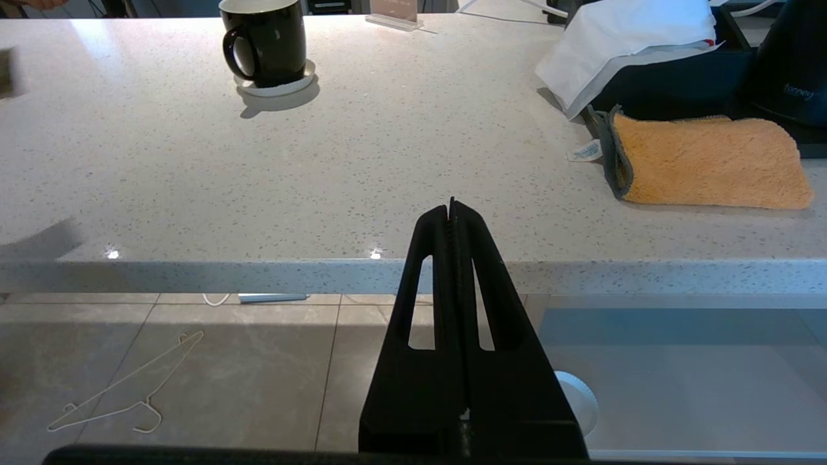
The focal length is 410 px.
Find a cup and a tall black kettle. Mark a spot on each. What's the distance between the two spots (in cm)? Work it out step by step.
Cup: at (265, 42), depth ≈ 44.4 cm
Tall black kettle: at (794, 64), depth ≈ 39.8 cm
Gap across the image ≈ 53.3 cm
Depth gap = 44.4 - 39.8 = 4.6 cm
Straight-line distance = √(gap across the image² + depth gap²) = √(53.3² + 4.6²) = 53.5 cm
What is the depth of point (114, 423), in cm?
103.7
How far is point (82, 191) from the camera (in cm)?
34.7
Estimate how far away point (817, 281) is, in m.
0.293
